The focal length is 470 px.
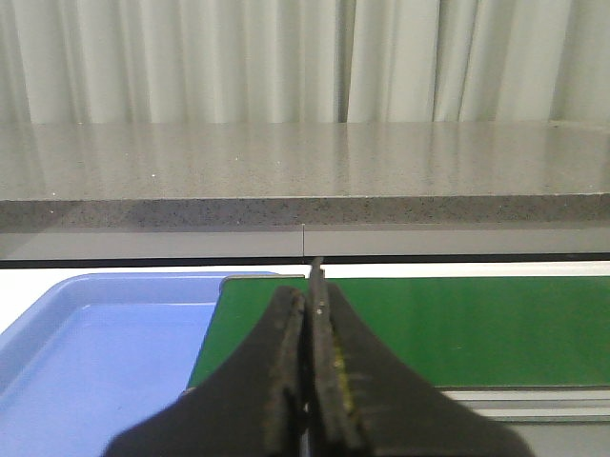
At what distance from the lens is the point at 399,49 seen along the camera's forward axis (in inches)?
42.17

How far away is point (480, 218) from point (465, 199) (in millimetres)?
35

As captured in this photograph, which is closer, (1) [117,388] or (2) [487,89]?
(1) [117,388]

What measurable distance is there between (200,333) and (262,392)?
0.427m

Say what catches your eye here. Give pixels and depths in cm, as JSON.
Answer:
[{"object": "blue tray", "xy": [87, 353], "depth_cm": 44.8}, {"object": "green belt", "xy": [457, 328], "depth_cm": 36.7}]

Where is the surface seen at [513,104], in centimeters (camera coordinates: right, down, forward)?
(49.8, -24.8, 113.1)

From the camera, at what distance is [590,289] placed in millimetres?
415

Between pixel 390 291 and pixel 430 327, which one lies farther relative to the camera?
pixel 390 291

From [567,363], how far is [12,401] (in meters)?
0.430

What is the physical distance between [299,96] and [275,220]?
57.4cm

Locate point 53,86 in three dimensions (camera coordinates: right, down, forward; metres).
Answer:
(-0.580, -0.279, 1.085)

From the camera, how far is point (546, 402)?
0.308 meters

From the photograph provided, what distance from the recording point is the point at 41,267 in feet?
2.071

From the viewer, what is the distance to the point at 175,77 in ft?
3.552

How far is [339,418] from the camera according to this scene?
0.068 metres

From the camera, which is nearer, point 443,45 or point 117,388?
point 117,388

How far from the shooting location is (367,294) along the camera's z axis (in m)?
0.418

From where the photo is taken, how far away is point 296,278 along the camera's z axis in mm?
443
